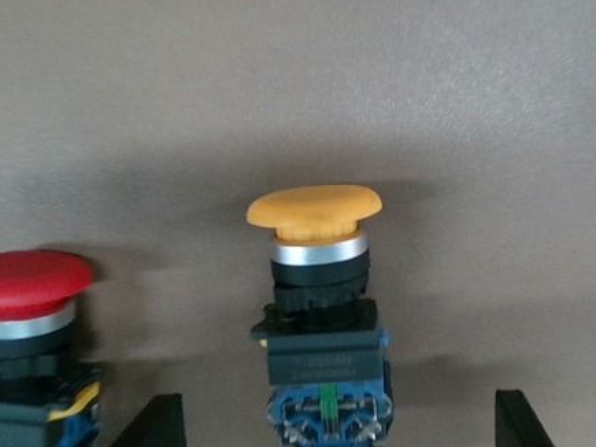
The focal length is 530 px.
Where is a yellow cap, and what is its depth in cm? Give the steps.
Location: (321, 213)
Edge pixels: (247, 214), (373, 214)
Apparent size = 373 - 247 = 126 px
True size ≈ 3.7 cm
Depth = focal length × true size / apparent size = 530 × 3.7 / 126 = 15.6 cm
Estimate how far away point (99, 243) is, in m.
0.177
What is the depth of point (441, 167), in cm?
17.4
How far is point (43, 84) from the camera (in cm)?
17.0
